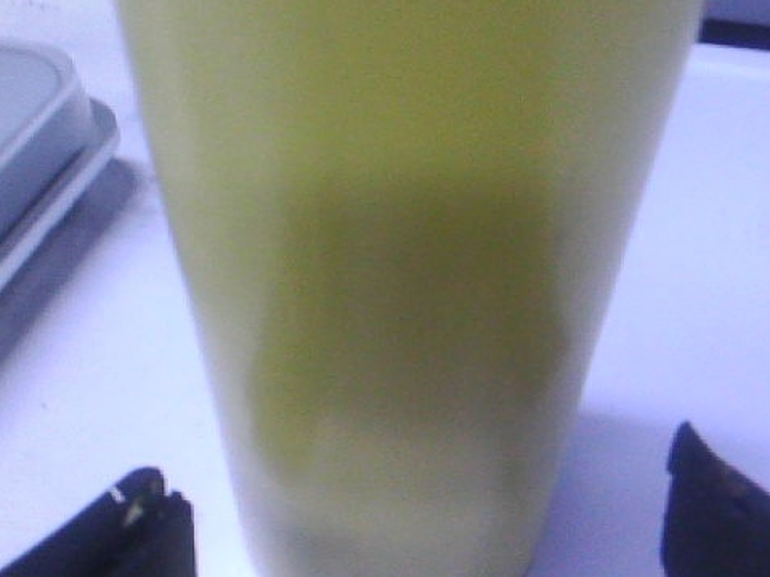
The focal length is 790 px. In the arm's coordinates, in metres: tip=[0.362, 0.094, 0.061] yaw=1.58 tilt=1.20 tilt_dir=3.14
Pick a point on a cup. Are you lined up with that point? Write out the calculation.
Cup: at (403, 129)
Where the gripper would land if it went straight down: (428, 519)
Offset right in the picture ≈ -0.005 m
Offset up in the picture ≈ -0.003 m
Picture right, in the arm's axes = (cos(yaw), sin(yaw)) = (cos(1.58), sin(1.58)) = (-0.009, 1.000)
Picture up, in the arm's axes = (-sin(yaw), cos(yaw)) = (-1.000, -0.009)
Move = offset right * picture right + offset up * picture up = -0.005 * (-0.009, 1.000) + (-0.003) * (-1.000, -0.009) = (0.003, -0.005) m
Target = tip + move = (0.362, 0.094) + (0.003, -0.005) = (0.365, 0.089) m
Distance to move = sqrt(0.003^2 + (-0.005)^2) = 0.006 m
Lined up (within 0.02 m)? 0.006 < 0.02, so yes
